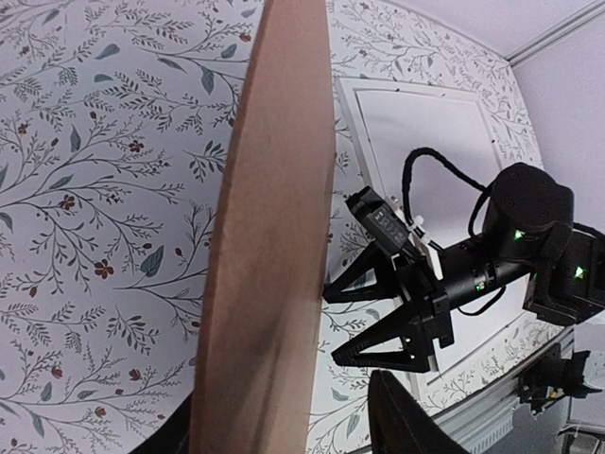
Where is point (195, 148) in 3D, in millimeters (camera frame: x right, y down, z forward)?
(-109, -78, 318)

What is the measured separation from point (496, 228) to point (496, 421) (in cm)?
45.6

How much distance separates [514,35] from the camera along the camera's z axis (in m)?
0.601

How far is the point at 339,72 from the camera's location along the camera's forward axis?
412mm

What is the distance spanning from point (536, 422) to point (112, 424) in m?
0.777

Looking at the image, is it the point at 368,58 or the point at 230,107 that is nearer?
the point at 230,107

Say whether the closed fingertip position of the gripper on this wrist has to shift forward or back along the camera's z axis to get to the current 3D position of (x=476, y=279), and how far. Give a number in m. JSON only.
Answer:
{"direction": "forward", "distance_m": 0.154}

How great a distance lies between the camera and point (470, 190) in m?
0.476

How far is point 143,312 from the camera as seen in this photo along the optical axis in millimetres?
270

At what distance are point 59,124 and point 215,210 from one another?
198mm

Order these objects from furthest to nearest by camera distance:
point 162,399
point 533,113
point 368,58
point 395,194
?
1. point 533,113
2. point 368,58
3. point 395,194
4. point 162,399

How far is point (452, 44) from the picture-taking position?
55.8 centimetres

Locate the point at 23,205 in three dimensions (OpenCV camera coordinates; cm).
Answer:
(-27.3, -1.7, 23.7)

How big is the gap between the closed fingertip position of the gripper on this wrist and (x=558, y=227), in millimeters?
206

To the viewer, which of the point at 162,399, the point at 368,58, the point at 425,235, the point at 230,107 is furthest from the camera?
the point at 368,58

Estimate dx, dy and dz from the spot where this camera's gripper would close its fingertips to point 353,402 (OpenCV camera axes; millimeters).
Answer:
(62, 158, 239)

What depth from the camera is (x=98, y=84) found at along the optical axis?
285 millimetres

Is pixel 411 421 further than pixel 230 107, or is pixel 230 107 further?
pixel 230 107

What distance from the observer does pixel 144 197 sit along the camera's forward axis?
0.289m

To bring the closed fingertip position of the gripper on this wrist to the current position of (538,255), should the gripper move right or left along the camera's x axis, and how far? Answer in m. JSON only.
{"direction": "right", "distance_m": 0.191}

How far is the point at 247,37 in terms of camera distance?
14.45 inches

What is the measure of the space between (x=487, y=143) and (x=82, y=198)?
637 mm

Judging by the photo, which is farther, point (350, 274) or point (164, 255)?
point (350, 274)

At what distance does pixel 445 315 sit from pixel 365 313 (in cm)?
14.0

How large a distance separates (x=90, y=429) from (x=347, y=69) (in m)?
0.536

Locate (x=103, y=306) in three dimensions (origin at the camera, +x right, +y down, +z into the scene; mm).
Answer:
(-183, 79, 256)

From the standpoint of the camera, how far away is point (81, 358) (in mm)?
237
